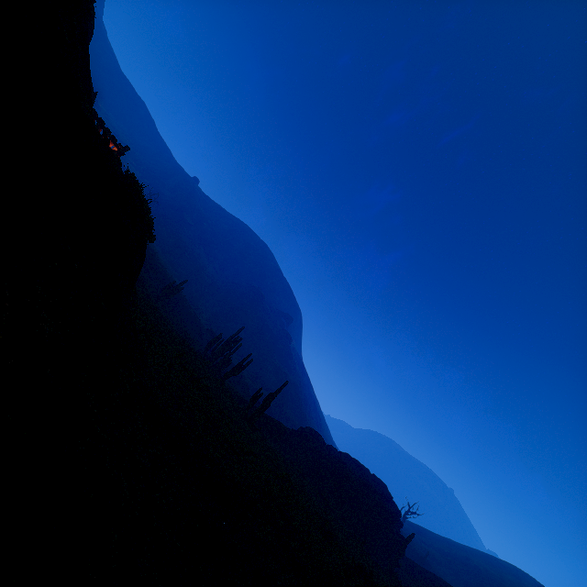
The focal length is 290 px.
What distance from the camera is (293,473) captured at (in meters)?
19.5

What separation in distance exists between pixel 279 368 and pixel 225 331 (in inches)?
586

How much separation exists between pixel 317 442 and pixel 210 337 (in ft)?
81.0

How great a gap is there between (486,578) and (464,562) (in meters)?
4.55

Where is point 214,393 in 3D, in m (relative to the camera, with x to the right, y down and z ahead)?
(-4.43, 5.61, 16.41)

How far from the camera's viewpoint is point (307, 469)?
26391 mm

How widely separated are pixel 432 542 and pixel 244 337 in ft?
202

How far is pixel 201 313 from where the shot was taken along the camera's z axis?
2375 inches

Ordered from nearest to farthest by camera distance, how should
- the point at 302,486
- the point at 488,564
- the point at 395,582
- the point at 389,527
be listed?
the point at 302,486 → the point at 395,582 → the point at 389,527 → the point at 488,564

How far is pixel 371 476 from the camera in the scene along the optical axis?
98.0 ft

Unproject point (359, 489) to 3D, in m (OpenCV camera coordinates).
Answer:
(5.81, 17.12, 25.66)

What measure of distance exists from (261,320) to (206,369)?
52957 mm

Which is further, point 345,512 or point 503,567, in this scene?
point 503,567

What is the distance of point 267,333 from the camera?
74.6m

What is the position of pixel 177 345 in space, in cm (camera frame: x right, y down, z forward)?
(-746, 333, 1886)

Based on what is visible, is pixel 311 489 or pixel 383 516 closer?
pixel 311 489

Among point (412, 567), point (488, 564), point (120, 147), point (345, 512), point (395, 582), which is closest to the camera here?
point (120, 147)

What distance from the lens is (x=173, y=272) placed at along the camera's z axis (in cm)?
6103

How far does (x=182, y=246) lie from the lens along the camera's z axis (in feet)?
235

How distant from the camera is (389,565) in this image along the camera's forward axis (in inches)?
925

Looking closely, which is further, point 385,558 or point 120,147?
point 385,558

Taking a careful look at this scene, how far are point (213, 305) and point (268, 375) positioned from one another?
20219 mm

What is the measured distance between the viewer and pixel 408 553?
165ft
